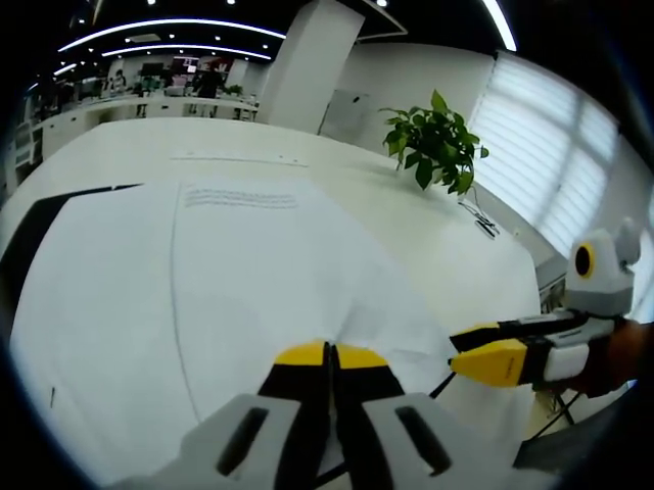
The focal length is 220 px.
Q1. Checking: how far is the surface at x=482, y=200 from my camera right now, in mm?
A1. approx. 1755 mm

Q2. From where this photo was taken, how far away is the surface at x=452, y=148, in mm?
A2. approx. 514 mm

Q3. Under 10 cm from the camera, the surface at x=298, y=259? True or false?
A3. false

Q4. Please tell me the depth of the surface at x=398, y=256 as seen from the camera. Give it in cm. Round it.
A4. approx. 26 cm

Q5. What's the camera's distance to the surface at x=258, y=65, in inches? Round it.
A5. approx. 188 in

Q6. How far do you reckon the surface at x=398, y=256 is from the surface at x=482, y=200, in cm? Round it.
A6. approx. 215 cm

